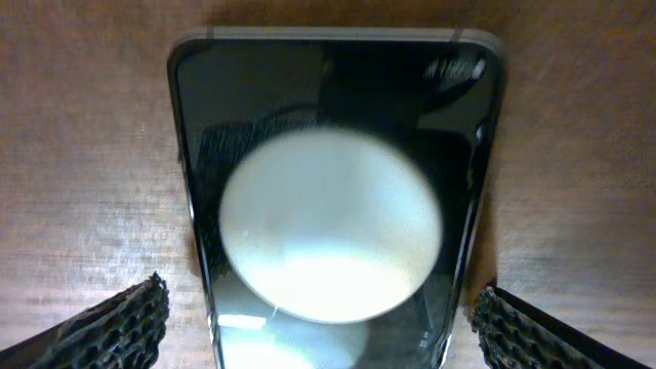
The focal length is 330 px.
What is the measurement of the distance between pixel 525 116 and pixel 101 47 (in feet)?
0.35

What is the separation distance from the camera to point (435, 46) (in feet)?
0.23

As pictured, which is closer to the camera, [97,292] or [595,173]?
[595,173]

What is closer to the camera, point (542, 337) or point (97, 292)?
point (542, 337)

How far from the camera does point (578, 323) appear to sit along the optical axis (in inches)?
3.87

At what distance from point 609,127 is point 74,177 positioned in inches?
5.71

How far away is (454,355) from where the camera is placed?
107 millimetres

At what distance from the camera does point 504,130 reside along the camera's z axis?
8.1 centimetres

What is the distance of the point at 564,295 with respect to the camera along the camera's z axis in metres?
0.10

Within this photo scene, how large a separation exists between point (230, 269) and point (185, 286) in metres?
0.03

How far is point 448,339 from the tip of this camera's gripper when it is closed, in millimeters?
41

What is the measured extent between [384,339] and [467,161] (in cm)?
6.0

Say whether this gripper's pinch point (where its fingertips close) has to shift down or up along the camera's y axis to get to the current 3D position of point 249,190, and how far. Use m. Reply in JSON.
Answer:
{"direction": "up", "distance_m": 0.032}

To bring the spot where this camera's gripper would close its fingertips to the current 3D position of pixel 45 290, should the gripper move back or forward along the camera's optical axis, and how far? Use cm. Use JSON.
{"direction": "forward", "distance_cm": 2.2}

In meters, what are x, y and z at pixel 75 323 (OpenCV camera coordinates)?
(-0.053, 0.029, 0.069)

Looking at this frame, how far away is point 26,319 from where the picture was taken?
125 mm

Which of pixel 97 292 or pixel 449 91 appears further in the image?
pixel 97 292

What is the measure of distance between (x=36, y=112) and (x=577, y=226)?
152mm

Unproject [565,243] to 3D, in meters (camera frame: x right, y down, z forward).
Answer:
(0.065, 0.016, 0.090)

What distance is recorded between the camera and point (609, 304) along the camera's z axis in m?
0.10

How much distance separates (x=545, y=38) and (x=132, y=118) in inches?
4.07

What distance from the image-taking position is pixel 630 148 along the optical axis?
0.261ft

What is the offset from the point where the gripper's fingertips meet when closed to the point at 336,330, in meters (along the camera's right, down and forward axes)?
(0.003, 0.011, 0.006)

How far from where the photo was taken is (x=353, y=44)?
0.07 meters

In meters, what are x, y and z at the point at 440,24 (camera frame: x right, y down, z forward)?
(0.024, -0.035, 0.072)
